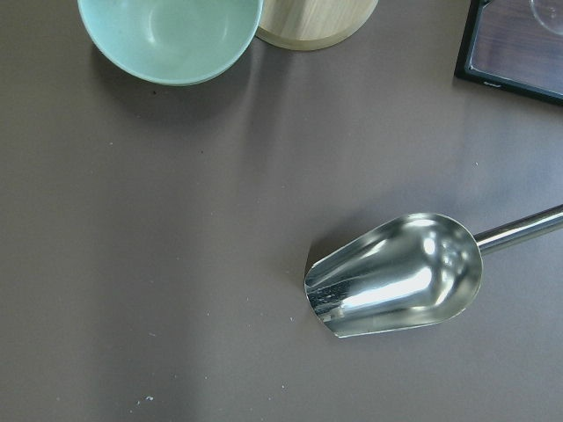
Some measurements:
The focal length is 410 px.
Prompt: From the camera, how far is pixel x=538, y=243 in cm?
Response: Around 39.1cm.

Prompt: How far is pixel x=541, y=104 from pixel x=538, y=243 in cm?
Response: Around 13.3cm.

Prompt: How far apart, point to point, are pixel x=155, y=123 and pixel x=472, y=99 in cm?
Response: Around 29.2cm.

Prompt: Tell me the distance from the viewpoint to pixel x=547, y=352. [cm]
Response: Around 39.6cm.

Prompt: What's the depth to pixel x=384, y=381 in cm?
Response: Around 38.2cm.

Prompt: what's the real distance pixel x=274, y=170 to pixel x=547, y=352
[cm]
Response: Around 31.9cm.

